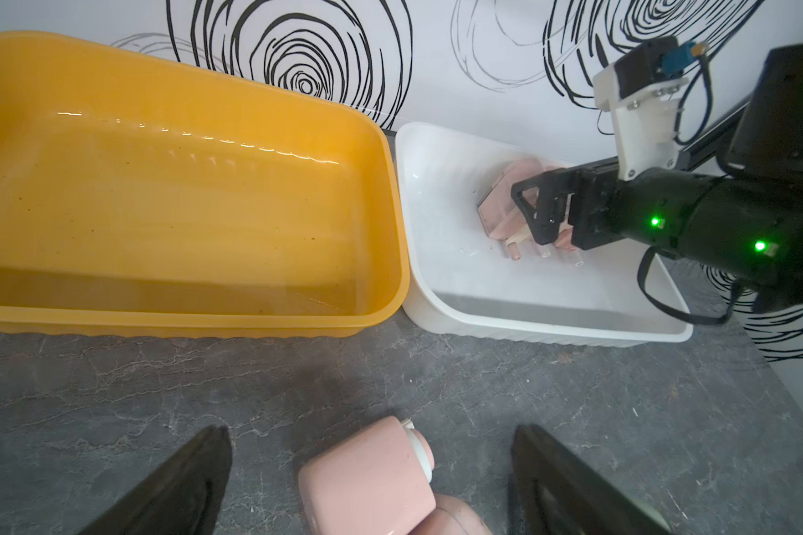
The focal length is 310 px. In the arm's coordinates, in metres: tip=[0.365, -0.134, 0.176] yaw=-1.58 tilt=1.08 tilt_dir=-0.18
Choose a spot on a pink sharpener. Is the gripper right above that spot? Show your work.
Pink sharpener: pixel (365, 476)
Spot straight below the gripper: (315, 456)
Error right in the picture ≈ 0.028 m
Error up in the picture ≈ -0.009 m
Picture right, in the arm's axes = (cos(yaw), sin(yaw)) = (cos(-1.58), sin(-1.58)) = (-0.009, -1.000)
Picture up, in the arm's axes = (-sin(yaw), cos(yaw)) = (1.000, -0.009)
Move = error right × picture right + error up × picture up = 0.028 × (-0.009, -1.000) + (-0.009) × (1.000, -0.009) = (-0.009, -0.028) m
Goal = tip + move = (0.365, -0.134) + (-0.009, -0.028) = (0.356, -0.162) m
Distance to move = √((-0.009)² + (-0.028)²) = 0.029 m
Lined up (within 0.02 m)? 0.029 ≥ 0.02, so no
